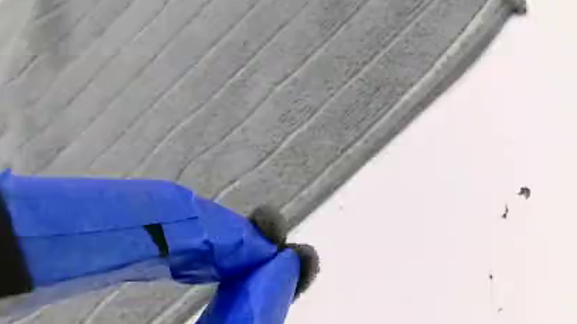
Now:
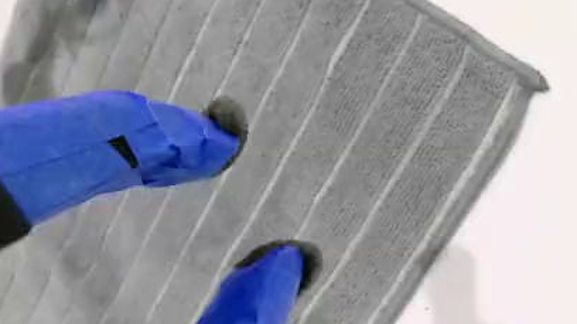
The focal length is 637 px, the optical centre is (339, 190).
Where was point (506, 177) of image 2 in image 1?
[461, 91]
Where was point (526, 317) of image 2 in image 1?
[436, 221]
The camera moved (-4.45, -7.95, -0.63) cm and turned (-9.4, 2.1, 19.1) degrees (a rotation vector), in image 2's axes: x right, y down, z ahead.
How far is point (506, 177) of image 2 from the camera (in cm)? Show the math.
In image 1: (461, 91)
Lens distortion: small
With the camera's turn undone = (461, 91) rotated by (9.4, -2.1, -19.1) degrees = (384, -50)
Shift in y = -50 - 177 = -227 px
Pixels from centre = -50 - 190 = -240 px
Depth = (focal length · move down - pixels from centre · move ahead) / shift = (637 · (-7.95) - (-240) · (-0.63)) / (-227) = (-5064.15 - 151.2) / (-227) = -5215.35 / (-227) = 23.0 cm
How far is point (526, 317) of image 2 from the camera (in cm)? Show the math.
In image 1: (436, 221)
Lens distortion: small
With the camera's turn undone = (436, 221) rotated by (9.4, -2.1, -19.1) degrees = (401, 88)
Shift in y = 88 - 317 = -229 px
Pixels from centre = 88 - 190 = -102 px
Depth = (focal length · move down - pixels from centre · move ahead) / shift = (637 · (-7.95) - (-102) · (-0.63)) / (-229) = (-5064.15 - 64.26) / (-229) = -5128.41 / (-229) = 22.4 cm
